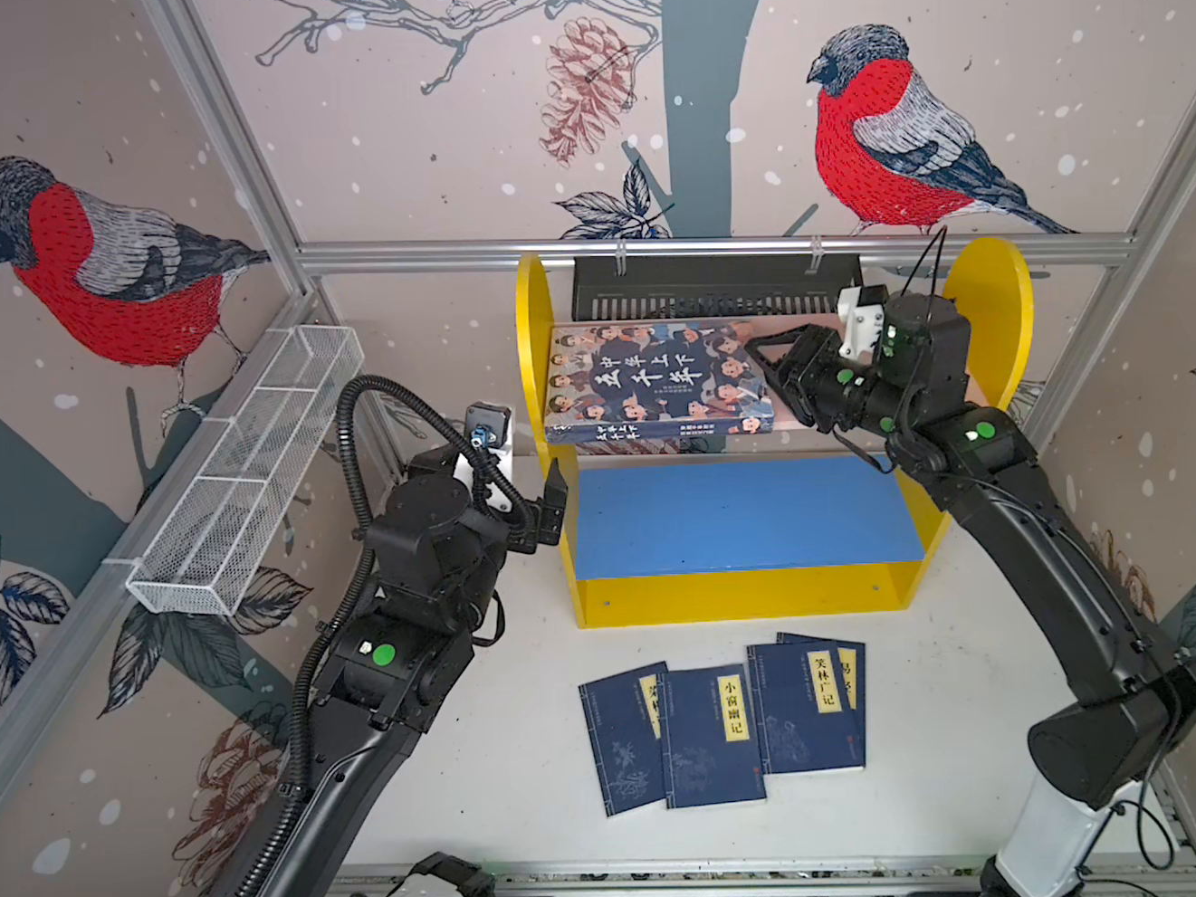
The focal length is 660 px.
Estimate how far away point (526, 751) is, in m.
0.879
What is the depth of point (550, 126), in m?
0.844
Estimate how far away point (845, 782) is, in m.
0.849
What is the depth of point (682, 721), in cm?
88.8
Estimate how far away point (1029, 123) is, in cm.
84.2
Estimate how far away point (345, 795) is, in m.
0.416
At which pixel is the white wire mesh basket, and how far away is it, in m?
(210, 548), 0.715 m
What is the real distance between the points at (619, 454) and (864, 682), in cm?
60.7
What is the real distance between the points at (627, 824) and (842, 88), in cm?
95.6
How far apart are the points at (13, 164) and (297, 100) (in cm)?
32.7
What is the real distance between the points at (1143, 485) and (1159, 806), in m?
0.426
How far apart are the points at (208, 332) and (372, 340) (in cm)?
27.7
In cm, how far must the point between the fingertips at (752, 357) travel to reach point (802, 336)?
8.6
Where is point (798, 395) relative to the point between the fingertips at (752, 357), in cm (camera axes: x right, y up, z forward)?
3.5, -5.4, -7.7
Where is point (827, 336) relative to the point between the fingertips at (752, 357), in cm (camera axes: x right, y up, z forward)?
5.9, -0.3, -9.6
